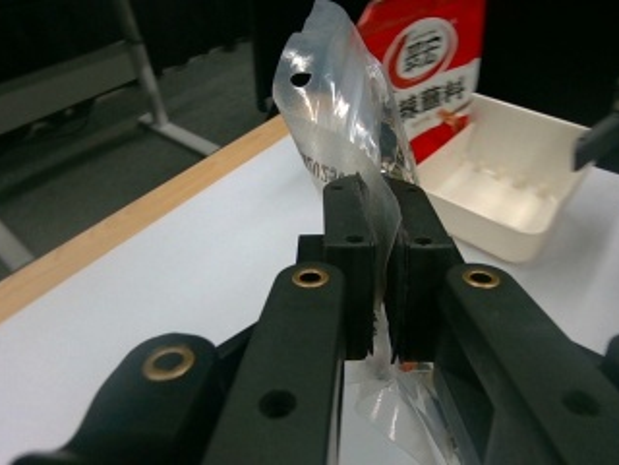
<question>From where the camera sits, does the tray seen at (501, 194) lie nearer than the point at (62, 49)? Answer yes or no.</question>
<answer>yes</answer>
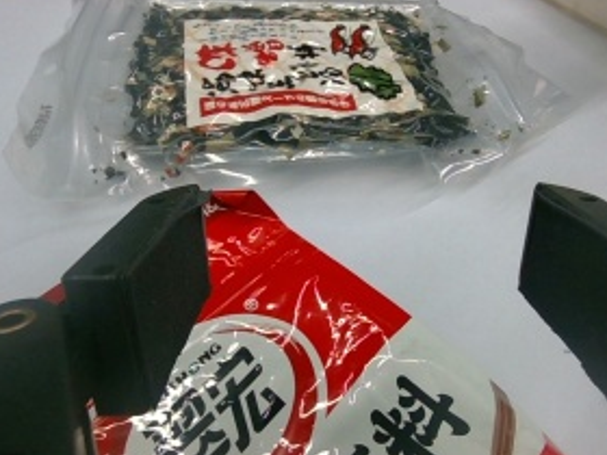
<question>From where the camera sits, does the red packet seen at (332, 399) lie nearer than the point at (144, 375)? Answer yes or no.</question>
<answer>no</answer>
